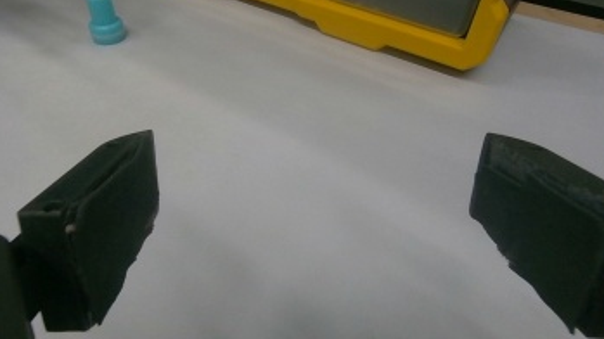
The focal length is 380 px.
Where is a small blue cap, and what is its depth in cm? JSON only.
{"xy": [108, 28], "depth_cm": 29.3}
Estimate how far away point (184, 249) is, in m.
0.165
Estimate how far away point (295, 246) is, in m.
0.168
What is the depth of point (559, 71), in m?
0.282
